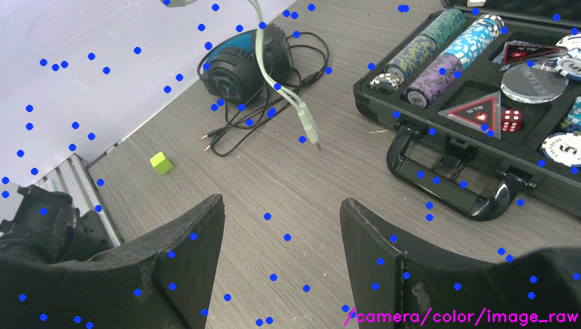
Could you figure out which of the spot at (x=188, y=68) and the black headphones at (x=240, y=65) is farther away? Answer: The spot at (x=188, y=68)
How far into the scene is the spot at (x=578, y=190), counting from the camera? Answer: 26.1 centimeters
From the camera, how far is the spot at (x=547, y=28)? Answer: 37.2 centimeters
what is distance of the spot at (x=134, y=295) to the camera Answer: 6.3 centimeters
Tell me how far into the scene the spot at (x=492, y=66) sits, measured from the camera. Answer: 36.3 centimeters
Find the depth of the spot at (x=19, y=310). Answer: 4.0 centimeters
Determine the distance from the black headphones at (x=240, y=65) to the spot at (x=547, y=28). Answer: 42.0 centimeters
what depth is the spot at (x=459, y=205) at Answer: 31.3 centimeters
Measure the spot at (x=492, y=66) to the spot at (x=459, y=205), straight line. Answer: 18.8 centimeters
